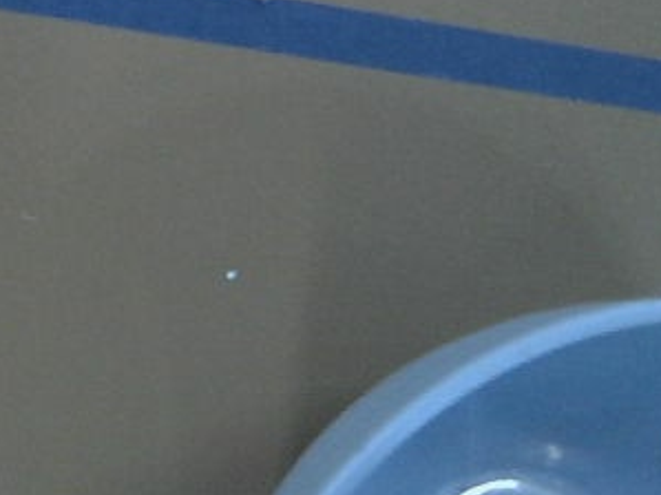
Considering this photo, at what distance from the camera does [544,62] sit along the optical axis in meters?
0.197

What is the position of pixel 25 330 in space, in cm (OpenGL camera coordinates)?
(-5.3, -1.5, -17.4)

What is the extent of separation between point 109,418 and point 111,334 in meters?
0.015

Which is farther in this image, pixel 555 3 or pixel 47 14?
pixel 555 3

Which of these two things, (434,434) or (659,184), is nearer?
(434,434)

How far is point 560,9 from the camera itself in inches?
7.73

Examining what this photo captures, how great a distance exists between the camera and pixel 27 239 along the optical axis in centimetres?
17.2

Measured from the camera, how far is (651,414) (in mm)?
179

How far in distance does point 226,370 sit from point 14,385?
3.8cm

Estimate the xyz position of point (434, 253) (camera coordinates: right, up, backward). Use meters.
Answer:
(0.019, -0.001, -0.195)

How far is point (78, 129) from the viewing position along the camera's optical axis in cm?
17.2

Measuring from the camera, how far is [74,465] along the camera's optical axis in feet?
0.590

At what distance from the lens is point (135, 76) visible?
17.4cm

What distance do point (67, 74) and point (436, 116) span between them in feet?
0.222

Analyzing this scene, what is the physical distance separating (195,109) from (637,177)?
3.41 inches

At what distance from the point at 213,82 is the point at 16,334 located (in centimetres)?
5.6

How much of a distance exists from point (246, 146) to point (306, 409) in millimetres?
50

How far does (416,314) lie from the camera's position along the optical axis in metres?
0.196

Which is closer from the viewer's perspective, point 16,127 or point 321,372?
point 16,127

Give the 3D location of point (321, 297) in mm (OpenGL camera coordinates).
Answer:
(-2, -9, -190)

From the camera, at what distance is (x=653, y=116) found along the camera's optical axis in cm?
20.5
